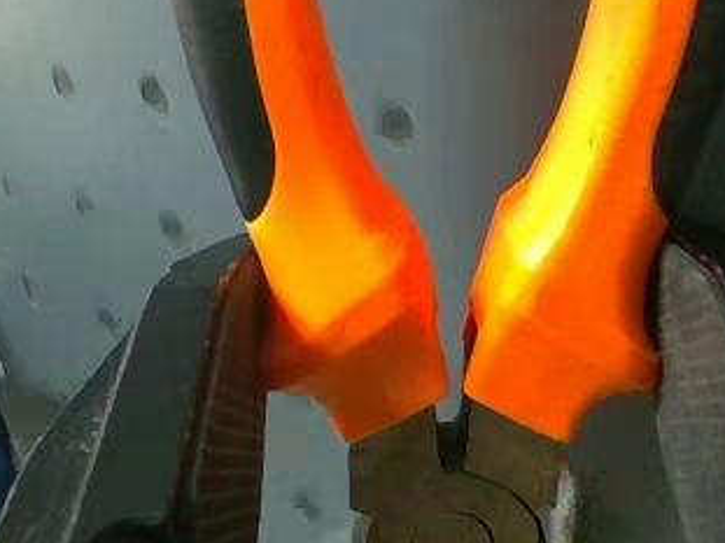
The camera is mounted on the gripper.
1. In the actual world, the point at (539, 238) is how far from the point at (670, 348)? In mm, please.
19 mm
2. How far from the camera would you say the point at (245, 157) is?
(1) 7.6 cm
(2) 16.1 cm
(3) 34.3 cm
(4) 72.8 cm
1
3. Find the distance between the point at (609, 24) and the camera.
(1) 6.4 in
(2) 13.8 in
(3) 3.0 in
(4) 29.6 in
3
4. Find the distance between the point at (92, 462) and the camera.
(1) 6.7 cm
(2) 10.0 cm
1
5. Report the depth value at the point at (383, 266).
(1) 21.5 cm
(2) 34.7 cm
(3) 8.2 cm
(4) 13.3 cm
3
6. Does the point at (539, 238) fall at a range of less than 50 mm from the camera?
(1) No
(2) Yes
1
